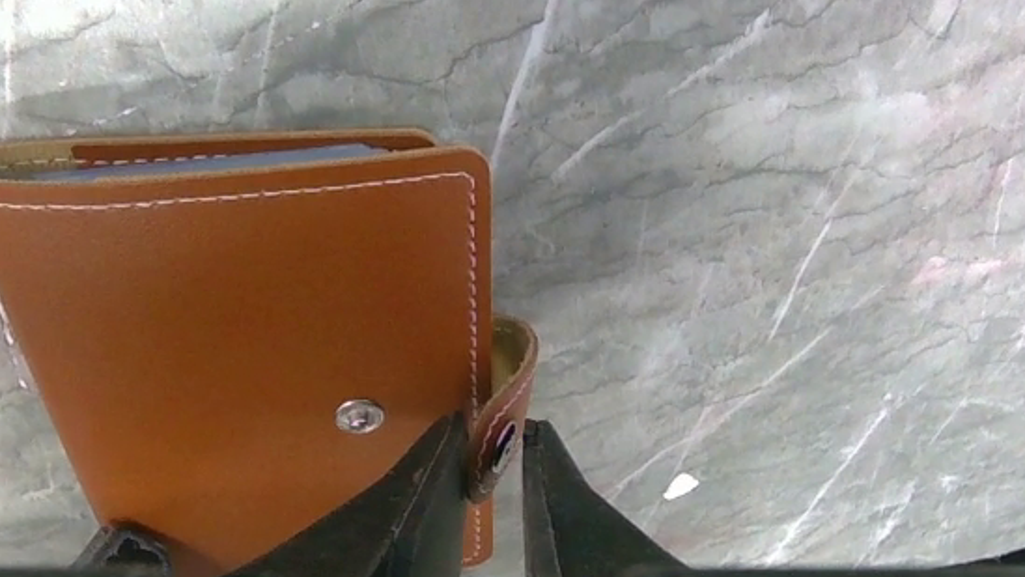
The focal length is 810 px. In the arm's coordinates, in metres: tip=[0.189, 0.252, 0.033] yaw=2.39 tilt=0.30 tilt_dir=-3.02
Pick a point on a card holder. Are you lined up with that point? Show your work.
Card holder: pixel (247, 303)
Where the gripper would land: (491, 432)
Gap right in the picture ≈ -0.038 m
Gap up in the picture ≈ 0.030 m
Picture right, in the arm's axes = (cos(yaw), sin(yaw)) = (cos(2.39), sin(2.39)) = (-0.731, 0.683)
Picture up, in the arm's axes = (-sin(yaw), cos(yaw)) = (-0.683, -0.731)
Move = gap right × picture right + gap up × picture up = -0.038 × (-0.731, 0.683) + 0.030 × (-0.683, -0.731) = (0.007, -0.048) m
Goal = tip + move = (0.189, 0.252) + (0.007, -0.048) = (0.196, 0.204) m
Length of the move = √(0.007² + (-0.048)²) = 0.049 m
Lined up (within 0.02 m)? 0.049 ≥ 0.02, so no
